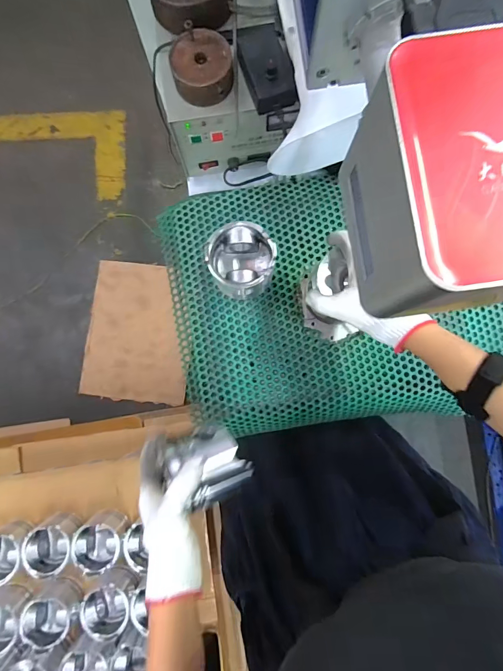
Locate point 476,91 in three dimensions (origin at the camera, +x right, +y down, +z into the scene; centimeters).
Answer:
(10.1, -10.9, 16.3)

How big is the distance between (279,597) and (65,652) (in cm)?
59.7

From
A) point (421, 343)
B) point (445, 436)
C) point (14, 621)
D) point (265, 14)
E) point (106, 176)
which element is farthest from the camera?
point (106, 176)

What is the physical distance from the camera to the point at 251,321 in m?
0.56

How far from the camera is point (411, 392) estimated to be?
1.820 feet

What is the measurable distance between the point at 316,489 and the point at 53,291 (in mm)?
1245

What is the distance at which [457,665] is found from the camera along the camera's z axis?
0.19 meters

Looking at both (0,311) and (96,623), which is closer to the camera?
(96,623)

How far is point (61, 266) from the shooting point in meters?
1.35

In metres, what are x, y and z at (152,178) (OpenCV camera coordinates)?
(-0.404, -0.641, 1.496)

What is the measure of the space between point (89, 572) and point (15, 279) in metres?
1.05

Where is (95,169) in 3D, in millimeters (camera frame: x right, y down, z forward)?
(-615, -653, 1437)

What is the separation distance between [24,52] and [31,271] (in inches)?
35.46

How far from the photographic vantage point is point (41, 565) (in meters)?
0.72

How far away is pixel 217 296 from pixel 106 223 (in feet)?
3.20

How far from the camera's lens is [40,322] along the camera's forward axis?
1.37 metres

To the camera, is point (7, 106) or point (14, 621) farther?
point (7, 106)

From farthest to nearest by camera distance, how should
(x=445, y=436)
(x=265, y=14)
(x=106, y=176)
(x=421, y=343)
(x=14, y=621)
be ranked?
(x=106, y=176), (x=445, y=436), (x=14, y=621), (x=265, y=14), (x=421, y=343)

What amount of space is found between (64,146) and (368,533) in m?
1.61

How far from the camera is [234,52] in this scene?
0.45 meters

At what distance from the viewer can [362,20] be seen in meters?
0.23

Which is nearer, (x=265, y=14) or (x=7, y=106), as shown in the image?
(x=265, y=14)

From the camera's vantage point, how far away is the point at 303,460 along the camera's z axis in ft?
1.91
